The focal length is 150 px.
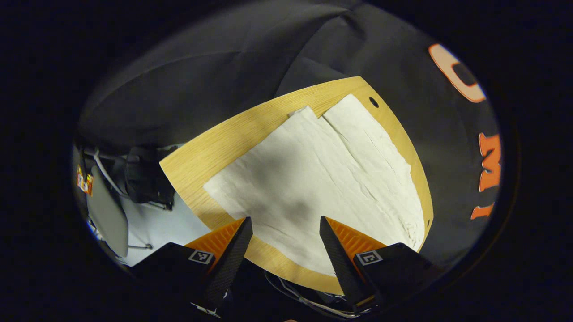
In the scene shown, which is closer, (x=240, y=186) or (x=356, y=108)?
(x=240, y=186)

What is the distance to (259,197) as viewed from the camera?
0.202 m

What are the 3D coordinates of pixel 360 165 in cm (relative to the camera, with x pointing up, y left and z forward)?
(-0.5, -17.1, 29.3)

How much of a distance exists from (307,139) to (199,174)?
0.195m

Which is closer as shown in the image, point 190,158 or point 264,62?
point 190,158

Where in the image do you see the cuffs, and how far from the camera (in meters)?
(341,110), 0.324 meters

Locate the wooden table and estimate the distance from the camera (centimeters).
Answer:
(210,156), 19.1 centimeters

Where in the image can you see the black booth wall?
[215,85]

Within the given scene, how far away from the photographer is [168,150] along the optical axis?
2.180 feet

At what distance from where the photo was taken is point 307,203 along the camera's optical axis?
0.742ft

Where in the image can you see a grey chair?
(107, 214)

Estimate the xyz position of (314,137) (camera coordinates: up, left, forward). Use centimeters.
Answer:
(5.8, -5.7, 26.8)

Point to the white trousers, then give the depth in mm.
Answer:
(313, 179), 243 mm

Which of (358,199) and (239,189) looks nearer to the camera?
(239,189)

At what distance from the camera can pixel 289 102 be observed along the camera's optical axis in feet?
0.899

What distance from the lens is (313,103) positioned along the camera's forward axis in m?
0.296

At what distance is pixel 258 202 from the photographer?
0.200 meters

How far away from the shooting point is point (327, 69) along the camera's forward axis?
49.5cm

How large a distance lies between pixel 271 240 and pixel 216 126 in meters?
0.222

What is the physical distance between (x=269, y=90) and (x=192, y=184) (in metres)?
0.671

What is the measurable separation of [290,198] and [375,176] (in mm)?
234

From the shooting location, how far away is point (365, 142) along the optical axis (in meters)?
0.325
